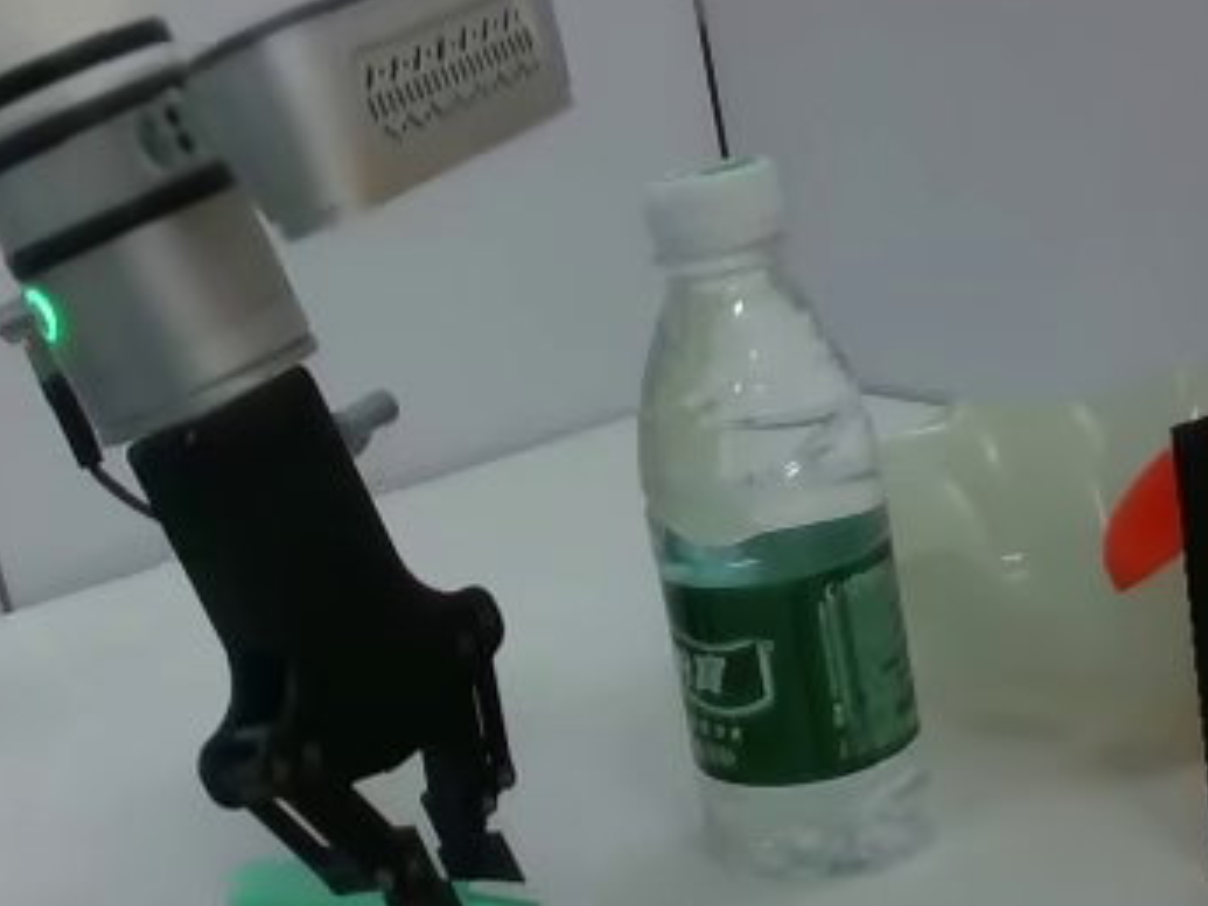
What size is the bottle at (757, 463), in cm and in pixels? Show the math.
Actual span: about 18.0 cm
Opposite edges: (704, 171), (833, 873)
Span in pixels = sqrt((833 - 704)^2 + (873 - 171)^2) = 714 px
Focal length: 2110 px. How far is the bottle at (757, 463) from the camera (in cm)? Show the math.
Depth = focal length * actual span / span in pixels = 2110 * 18.0 / 714 = 53.2 cm
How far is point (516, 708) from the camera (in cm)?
71.5
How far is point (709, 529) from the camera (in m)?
0.521
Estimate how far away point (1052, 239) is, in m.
0.874
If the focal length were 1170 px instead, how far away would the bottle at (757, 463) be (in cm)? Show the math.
Depth = focal length * actual span / span in pixels = 1170 * 18.0 / 714 = 29.5 cm
